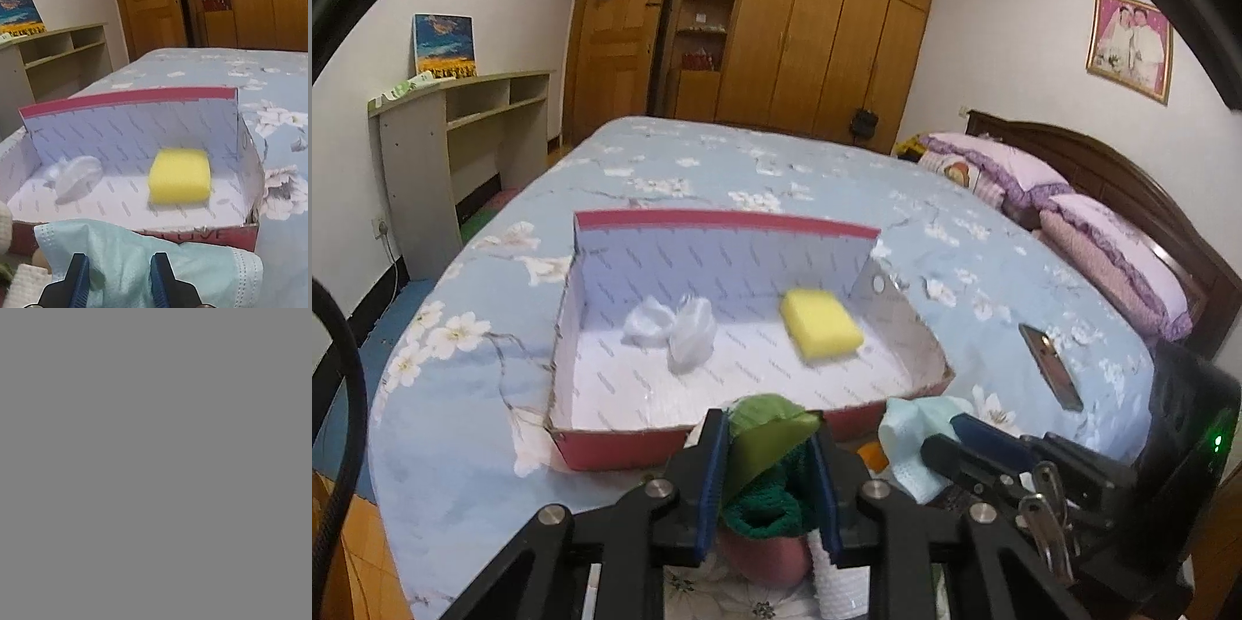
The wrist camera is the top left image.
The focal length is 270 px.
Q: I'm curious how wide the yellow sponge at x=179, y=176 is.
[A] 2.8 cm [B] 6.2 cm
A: B
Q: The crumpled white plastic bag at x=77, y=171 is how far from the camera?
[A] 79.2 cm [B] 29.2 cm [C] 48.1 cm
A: B
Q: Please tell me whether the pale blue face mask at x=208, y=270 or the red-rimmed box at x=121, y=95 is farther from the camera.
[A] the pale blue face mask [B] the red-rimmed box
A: B
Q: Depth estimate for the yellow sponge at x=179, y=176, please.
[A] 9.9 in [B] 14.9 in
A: A
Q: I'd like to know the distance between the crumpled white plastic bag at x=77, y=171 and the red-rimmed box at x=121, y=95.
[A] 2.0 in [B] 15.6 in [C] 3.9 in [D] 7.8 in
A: C
